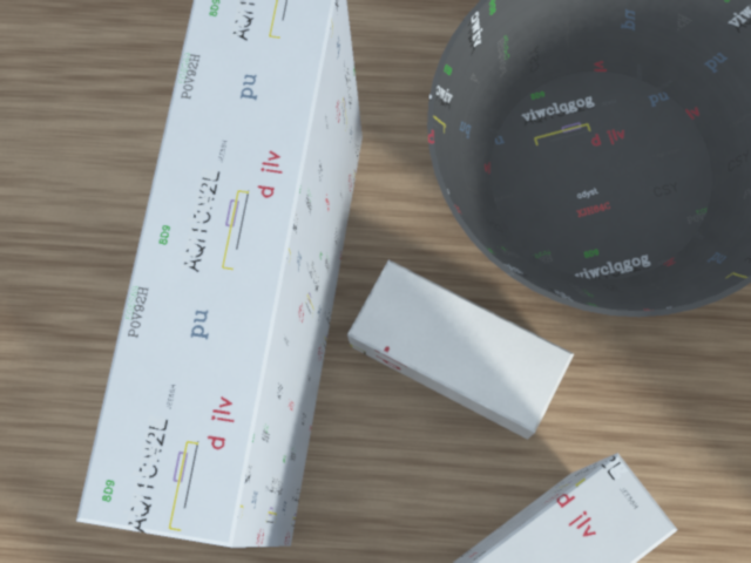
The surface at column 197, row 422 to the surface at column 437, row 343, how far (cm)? 11.7
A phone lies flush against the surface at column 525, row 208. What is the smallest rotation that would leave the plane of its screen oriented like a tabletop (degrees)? 0
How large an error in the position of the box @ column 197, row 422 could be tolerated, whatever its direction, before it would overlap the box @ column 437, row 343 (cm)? 0.9
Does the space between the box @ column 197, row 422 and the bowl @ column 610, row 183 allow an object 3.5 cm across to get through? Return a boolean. False
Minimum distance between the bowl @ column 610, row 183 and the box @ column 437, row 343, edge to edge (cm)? 1.6
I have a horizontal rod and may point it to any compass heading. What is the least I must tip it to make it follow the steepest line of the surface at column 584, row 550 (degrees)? 0
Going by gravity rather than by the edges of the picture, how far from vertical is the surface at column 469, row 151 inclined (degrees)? 27
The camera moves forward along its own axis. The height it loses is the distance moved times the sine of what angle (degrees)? 76
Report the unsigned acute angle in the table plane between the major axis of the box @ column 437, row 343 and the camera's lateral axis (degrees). 28
